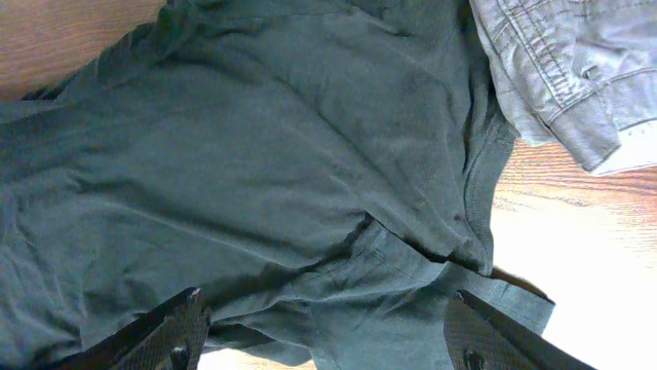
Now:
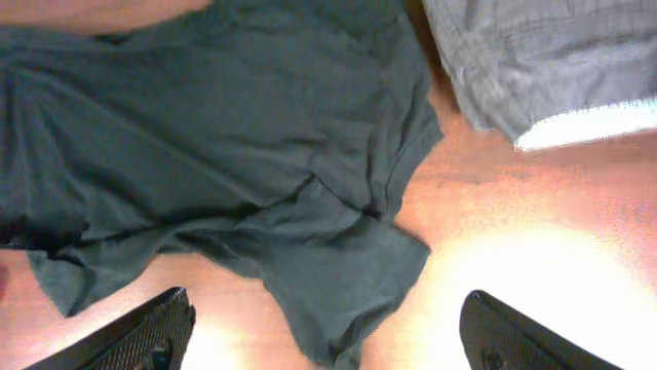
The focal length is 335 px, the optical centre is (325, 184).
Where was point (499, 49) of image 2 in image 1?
[577, 16]
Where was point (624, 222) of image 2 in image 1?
out of view
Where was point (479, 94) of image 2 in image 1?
[539, 88]
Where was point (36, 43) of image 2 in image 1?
out of view
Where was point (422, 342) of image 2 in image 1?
out of view
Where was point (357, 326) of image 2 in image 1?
out of view
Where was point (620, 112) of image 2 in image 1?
out of view
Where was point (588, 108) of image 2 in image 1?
out of view
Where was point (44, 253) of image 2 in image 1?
out of view
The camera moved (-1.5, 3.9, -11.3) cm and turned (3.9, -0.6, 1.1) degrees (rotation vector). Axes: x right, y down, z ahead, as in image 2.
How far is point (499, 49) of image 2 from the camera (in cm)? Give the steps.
In image 1: (577, 16)
Lens distortion: small
Without the rotation = (577, 16) rotated by (-3.9, 0.6, -1.1) degrees = (571, 38)
Shift in x = 571 - 499 = 72 px
Pixels from centre = 571 - 325 = 246 px
Depth = (focal length * move right - pixels from centre * move ahead) / shift = (335 * (-1.5) - 246 * (-11.3)) / 72 = (-502.5 - (-2779.8)) / 72 = 2277.3 / 72 = 31.6 cm
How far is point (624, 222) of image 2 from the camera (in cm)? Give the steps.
In image 1: out of view, so can't triangulate
Depth ~ 35.7 cm
